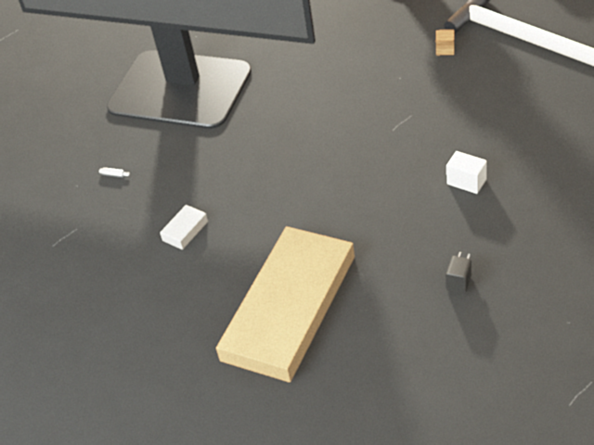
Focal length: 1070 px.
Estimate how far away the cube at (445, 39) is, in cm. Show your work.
Actual size ≈ 3.9 cm
Edges: (445, 31), (445, 54)
Size in pixels = 54 - 31 = 23 px
Depth = focal length * actual size / size in pixels = 1070 * 3.9 / 23 = 181.4 cm
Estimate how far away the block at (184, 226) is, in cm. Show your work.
Actual size ≈ 6.7 cm
Edges: (169, 243), (198, 211)
Size in pixels = sqrt((198 - 169)^2 + (243 - 211)^2) = 43 px
Depth = focal length * actual size / size in pixels = 1070 * 6.7 / 43 = 166.7 cm
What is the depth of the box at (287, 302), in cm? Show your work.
Actual size ≈ 11.1 cm
Edges: (253, 285), (321, 320)
Size in pixels = sqrt((321 - 253)^2 + (320 - 285)^2) = 76 px
Depth = focal length * actual size / size in pixels = 1070 * 11.1 / 76 = 156.3 cm
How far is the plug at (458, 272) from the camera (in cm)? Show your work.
Actual size ≈ 4.8 cm
Edges: (455, 291), (462, 257)
Size in pixels = sqrt((462 - 455)^2 + (291 - 257)^2) = 35 px
Depth = focal length * actual size / size in pixels = 1070 * 4.8 / 35 = 146.7 cm
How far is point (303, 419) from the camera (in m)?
1.376
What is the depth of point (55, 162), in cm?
176.8
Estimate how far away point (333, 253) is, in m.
1.517
